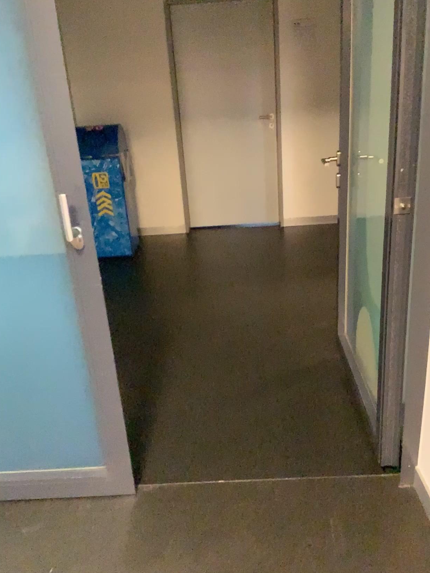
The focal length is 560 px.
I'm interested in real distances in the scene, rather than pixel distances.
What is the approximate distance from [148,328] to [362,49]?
1.98 m

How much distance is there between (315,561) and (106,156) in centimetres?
368

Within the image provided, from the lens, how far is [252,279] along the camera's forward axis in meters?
4.14

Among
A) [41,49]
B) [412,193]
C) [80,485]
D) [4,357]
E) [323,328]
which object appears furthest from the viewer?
[323,328]

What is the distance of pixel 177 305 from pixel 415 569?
2.39 meters

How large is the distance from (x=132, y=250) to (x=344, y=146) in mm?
2752

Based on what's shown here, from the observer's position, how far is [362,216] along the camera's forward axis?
8.54 feet

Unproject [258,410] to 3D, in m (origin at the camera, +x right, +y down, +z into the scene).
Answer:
(0.20, 0.57, 2.56)

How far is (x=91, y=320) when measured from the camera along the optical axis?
1.78 metres

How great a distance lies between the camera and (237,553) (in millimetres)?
1766

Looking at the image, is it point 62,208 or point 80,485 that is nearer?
point 62,208

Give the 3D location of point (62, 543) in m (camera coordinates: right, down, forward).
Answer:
(-0.51, 0.85, 1.86)

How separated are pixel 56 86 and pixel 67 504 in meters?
1.43

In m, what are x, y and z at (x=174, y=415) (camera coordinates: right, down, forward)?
(-0.19, 0.59, 2.57)

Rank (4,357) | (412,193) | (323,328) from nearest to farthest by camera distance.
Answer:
(412,193) < (4,357) < (323,328)

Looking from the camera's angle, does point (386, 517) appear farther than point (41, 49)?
Yes

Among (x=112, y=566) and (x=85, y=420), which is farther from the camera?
(x=85, y=420)

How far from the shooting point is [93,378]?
1878mm

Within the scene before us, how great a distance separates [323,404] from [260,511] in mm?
749

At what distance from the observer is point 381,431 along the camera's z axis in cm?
206

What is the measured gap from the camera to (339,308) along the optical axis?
290cm

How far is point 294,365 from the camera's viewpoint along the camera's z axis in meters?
2.92

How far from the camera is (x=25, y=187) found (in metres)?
1.67
